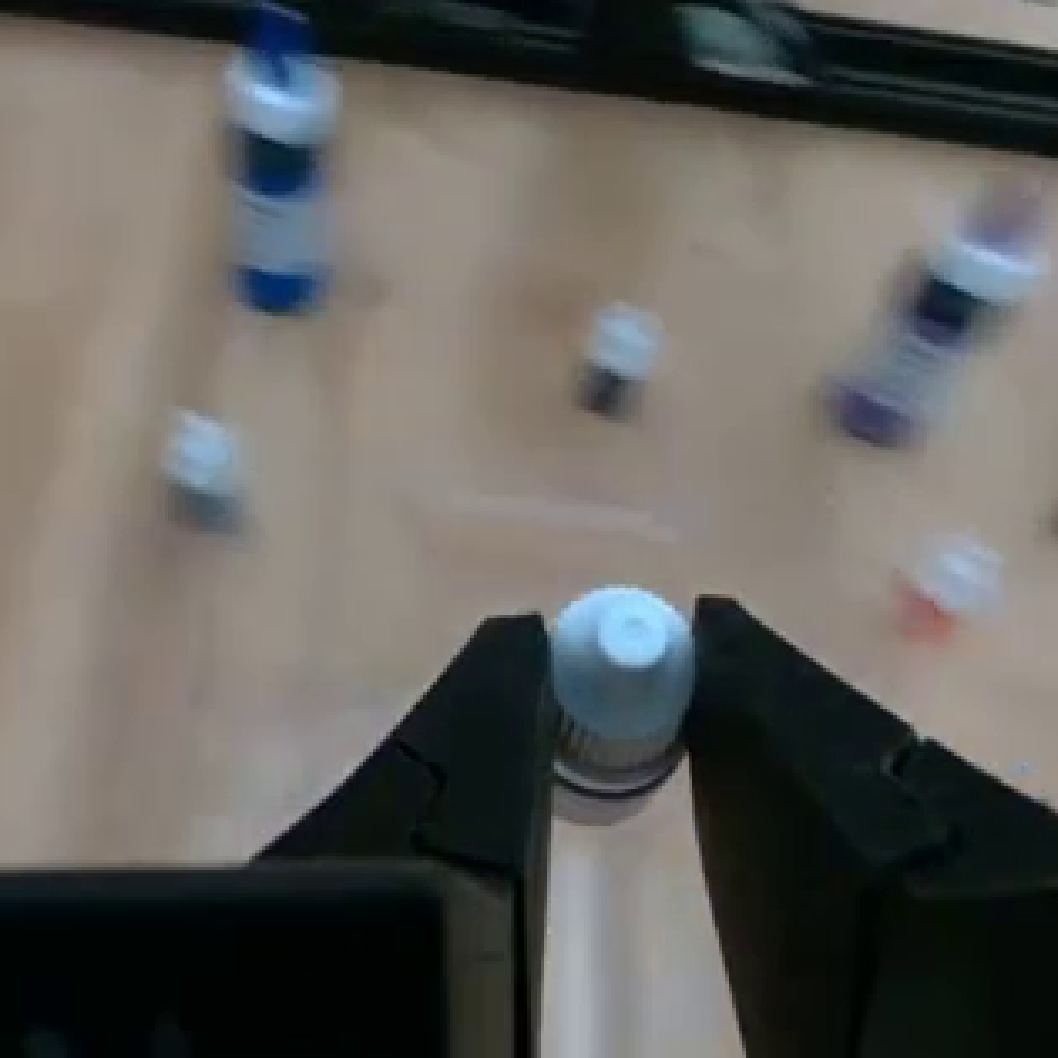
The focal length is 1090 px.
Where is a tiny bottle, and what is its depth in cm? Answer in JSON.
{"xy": [283, 89], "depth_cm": 35.1}
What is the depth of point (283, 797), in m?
0.312
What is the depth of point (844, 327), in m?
0.470
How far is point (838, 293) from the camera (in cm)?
48.3
